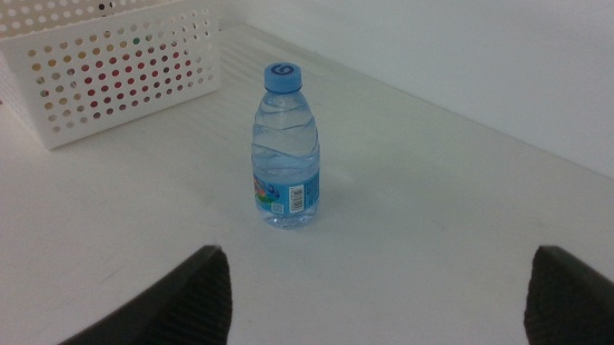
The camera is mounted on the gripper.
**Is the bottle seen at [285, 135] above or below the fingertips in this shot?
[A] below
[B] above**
B

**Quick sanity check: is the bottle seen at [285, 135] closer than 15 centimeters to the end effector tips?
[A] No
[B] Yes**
A

